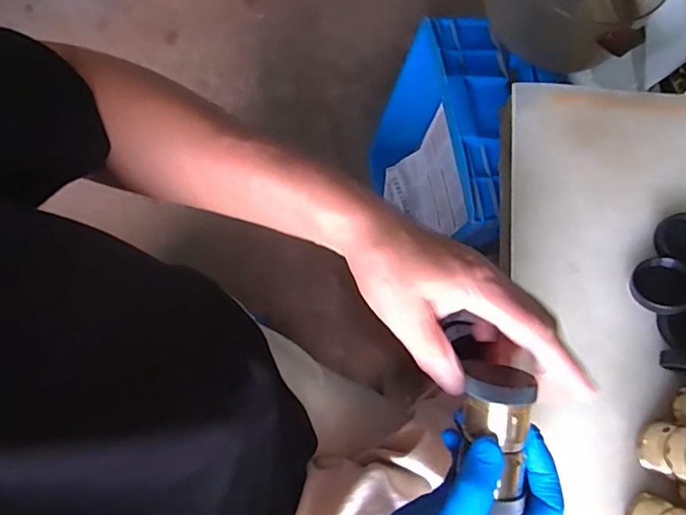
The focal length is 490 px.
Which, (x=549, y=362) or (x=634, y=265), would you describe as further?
(x=634, y=265)

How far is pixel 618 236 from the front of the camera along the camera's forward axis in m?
0.386

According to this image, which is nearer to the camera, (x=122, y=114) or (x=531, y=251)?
(x=122, y=114)

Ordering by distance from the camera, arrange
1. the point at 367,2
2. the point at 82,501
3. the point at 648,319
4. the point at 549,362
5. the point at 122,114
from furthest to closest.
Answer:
the point at 367,2, the point at 648,319, the point at 122,114, the point at 549,362, the point at 82,501

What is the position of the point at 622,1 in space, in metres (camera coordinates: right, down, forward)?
(0.377, -0.346, 0.645)

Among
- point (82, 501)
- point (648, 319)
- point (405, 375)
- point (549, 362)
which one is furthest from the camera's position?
point (405, 375)

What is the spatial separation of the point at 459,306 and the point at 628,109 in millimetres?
274

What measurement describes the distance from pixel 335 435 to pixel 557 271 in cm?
28.0

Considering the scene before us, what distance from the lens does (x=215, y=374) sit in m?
0.351

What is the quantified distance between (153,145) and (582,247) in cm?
33.1

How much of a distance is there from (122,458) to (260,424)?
6.41 inches

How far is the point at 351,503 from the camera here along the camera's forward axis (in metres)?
0.438

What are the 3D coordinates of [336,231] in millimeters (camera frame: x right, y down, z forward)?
(-4, -16, 297)

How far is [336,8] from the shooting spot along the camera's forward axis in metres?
1.330

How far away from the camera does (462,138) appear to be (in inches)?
27.08

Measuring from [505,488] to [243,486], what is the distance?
0.675 ft

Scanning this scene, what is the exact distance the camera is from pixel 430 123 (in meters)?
1.048

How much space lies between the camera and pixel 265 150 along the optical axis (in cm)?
31.2

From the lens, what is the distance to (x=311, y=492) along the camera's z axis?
1.508ft

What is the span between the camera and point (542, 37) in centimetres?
62.1

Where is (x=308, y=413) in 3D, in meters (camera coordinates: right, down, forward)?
(-0.036, 0.164, 0.519)

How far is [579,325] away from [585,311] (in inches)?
0.48
